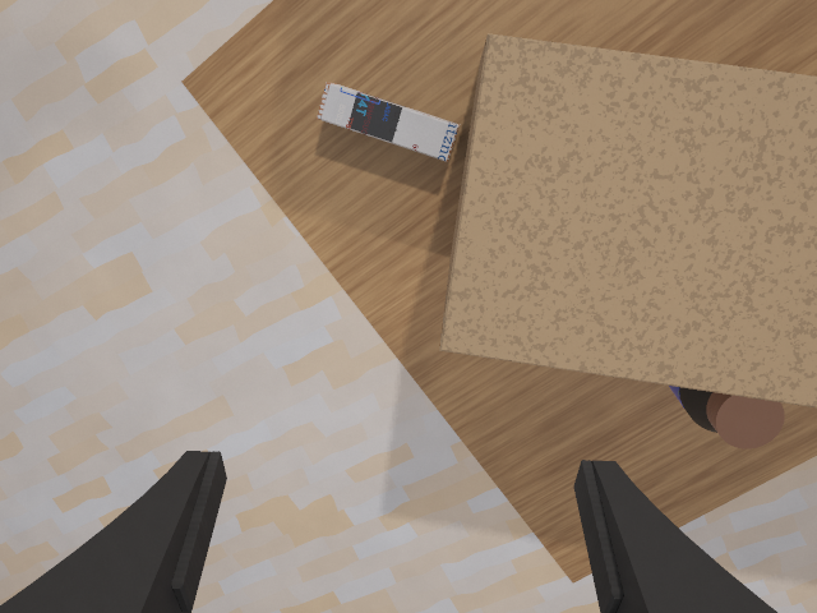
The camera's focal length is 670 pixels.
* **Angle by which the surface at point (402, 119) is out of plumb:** 90°
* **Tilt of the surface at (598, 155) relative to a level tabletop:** 0°
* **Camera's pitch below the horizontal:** 72°
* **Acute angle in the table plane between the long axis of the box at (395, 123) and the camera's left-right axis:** 18°
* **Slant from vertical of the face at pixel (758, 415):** 90°
